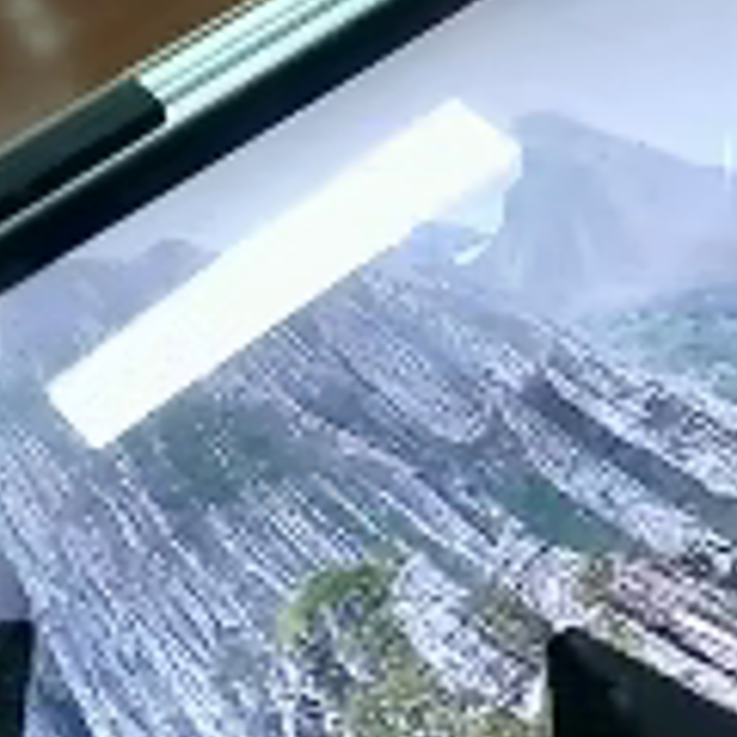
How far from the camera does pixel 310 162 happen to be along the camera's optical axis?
882mm

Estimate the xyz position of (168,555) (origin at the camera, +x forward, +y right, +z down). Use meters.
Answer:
(0.689, -0.094, 0.089)

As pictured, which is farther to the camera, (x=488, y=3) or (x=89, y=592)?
(x=488, y=3)

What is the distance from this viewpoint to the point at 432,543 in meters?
0.675

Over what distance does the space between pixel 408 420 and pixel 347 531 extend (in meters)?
0.072

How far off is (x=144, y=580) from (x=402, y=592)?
12.2 cm

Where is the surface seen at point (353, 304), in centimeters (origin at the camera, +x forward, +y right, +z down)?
(79.4, -0.8, -3.4)

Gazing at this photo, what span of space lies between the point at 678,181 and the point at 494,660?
0.330m

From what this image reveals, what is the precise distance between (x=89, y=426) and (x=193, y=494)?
0.267 feet

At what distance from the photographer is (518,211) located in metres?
0.832

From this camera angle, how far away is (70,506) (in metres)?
0.720

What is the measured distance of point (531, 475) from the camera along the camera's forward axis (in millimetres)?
693

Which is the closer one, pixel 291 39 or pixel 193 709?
pixel 193 709

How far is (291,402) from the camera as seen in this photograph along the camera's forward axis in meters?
0.749

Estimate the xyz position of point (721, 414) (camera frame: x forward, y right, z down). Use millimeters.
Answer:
(703, 163, 22)

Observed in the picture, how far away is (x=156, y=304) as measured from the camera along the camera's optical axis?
82.2 cm

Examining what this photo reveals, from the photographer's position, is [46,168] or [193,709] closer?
[193,709]

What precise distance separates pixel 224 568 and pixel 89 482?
0.314 feet

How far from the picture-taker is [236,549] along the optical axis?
0.688 m

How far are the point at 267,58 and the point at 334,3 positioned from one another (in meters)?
0.066

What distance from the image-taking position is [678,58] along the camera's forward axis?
900mm
